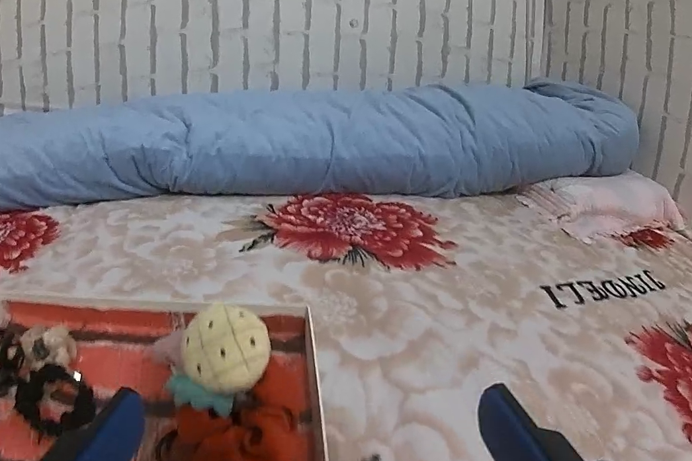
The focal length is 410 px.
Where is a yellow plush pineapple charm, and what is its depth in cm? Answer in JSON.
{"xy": [225, 340], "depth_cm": 23.8}
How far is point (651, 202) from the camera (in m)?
0.657
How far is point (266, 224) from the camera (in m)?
0.594
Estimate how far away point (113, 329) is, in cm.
35.7
